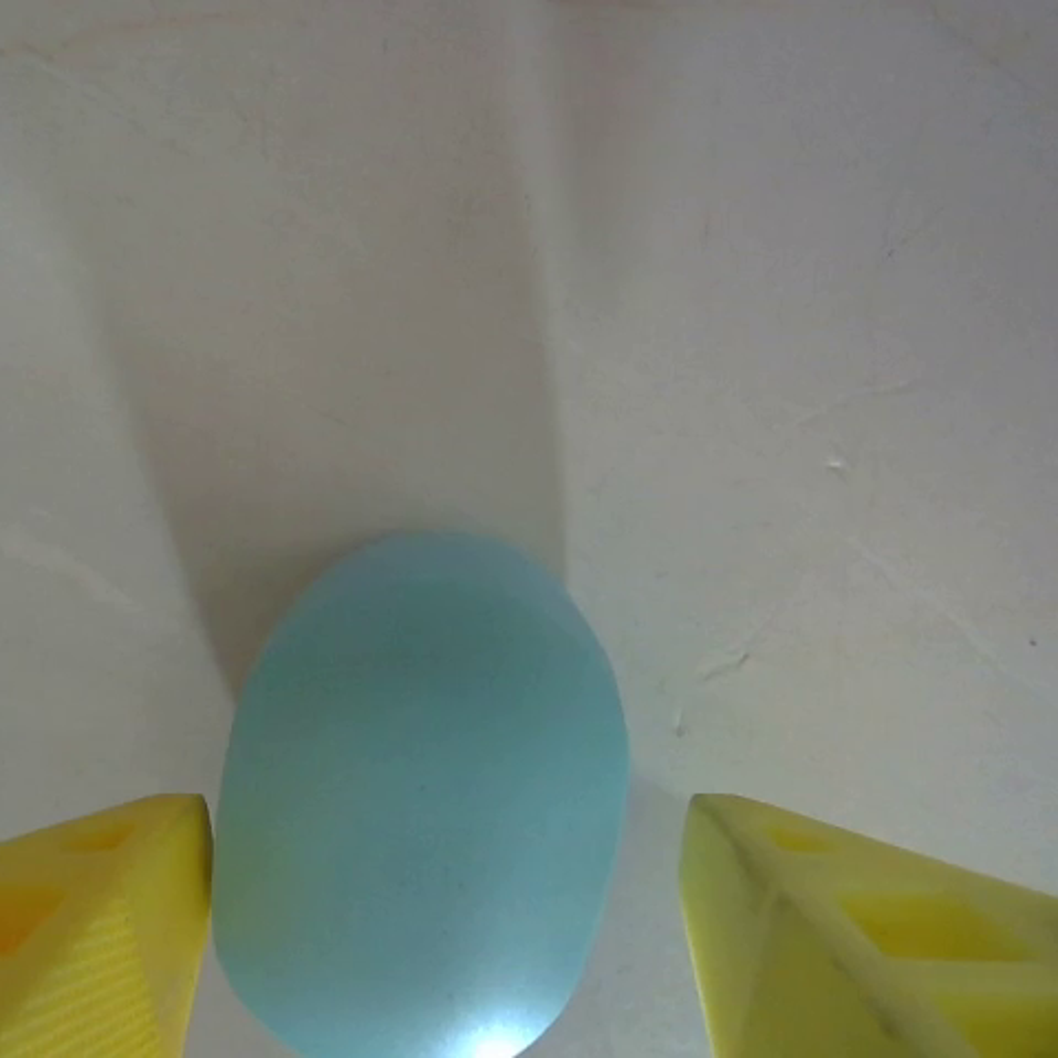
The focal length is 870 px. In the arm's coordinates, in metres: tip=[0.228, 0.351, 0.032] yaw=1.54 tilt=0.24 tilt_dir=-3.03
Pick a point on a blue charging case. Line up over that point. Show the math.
Blue charging case: at (422, 772)
Going straight down, the gripper lands at: (449, 838)
Gap right in the image ≈ -0.002 m
Gap up in the image ≈ 0.012 m
Image right, in the arm's axes = (cos(yaw), sin(yaw)) = (cos(1.54), sin(1.54)) = (0.031, 1.000)
Image up, in the arm's axes = (-sin(yaw), cos(yaw)) = (-1.000, 0.031)
Move = gap right · image right + gap up · image up = -0.002 · (0.031, 1.000) + 0.012 · (-1.000, 0.031) = (-0.012, -0.002) m
New position = tip + move = (0.228, 0.351) + (-0.012, -0.002) = (0.216, 0.349) m
Length of the move = √((-0.012)² + (-0.002)²) = 0.012 m
Lined up to begin with (within 0.02 m)? 0.012 < 0.02, so yes
